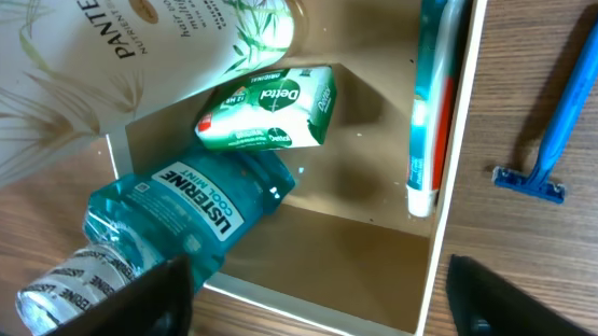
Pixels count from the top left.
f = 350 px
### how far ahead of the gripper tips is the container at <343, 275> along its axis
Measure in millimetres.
Around 99 mm forward.

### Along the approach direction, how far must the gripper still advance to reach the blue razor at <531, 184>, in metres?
The blue razor at <531, 184> is 0.11 m ahead.

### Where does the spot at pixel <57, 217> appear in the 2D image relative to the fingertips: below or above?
In the 2D image, the spot at pixel <57, 217> is above the fingertips.

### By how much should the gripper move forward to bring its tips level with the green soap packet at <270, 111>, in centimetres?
About 13 cm, forward only.

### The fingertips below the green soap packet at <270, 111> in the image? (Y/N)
Y.

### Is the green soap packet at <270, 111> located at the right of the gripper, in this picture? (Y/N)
N

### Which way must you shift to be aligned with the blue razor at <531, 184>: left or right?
Right, I think.

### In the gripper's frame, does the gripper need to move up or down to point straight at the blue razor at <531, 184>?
It's down.

